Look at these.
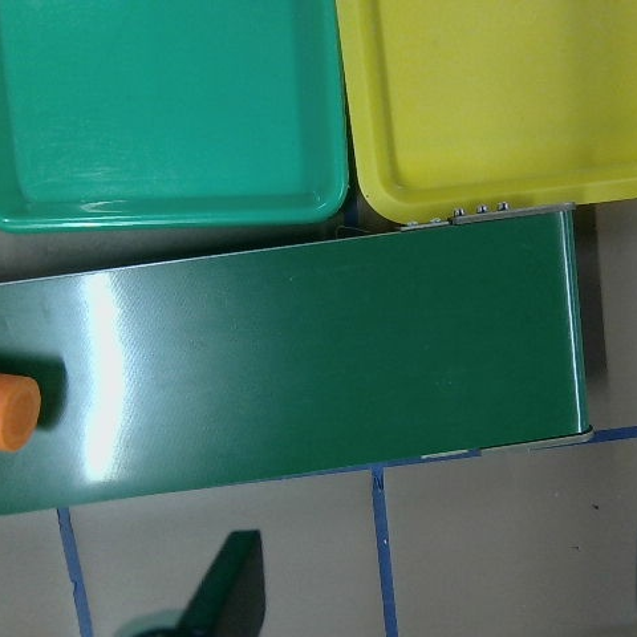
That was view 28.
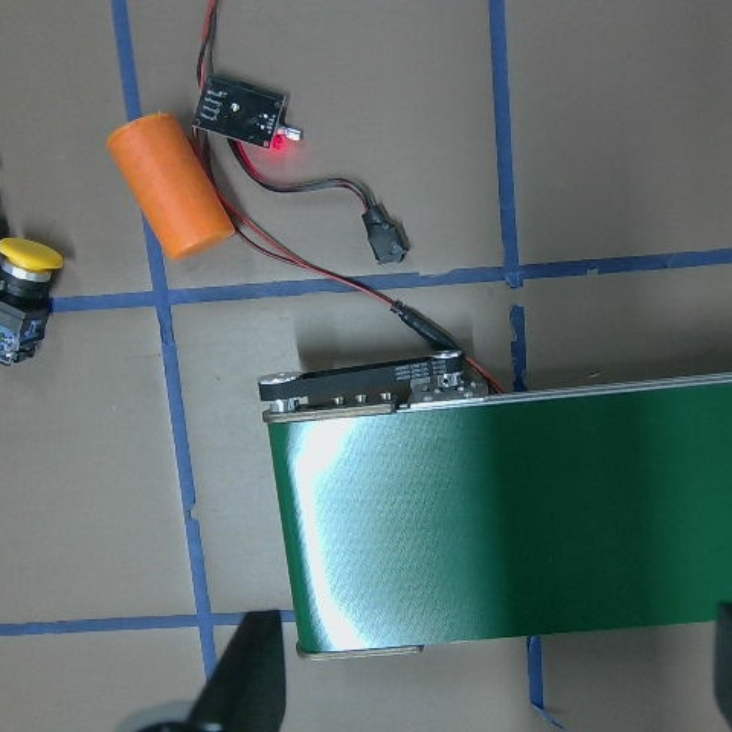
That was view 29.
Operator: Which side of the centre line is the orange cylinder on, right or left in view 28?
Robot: Left.
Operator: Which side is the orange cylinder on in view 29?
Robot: Left.
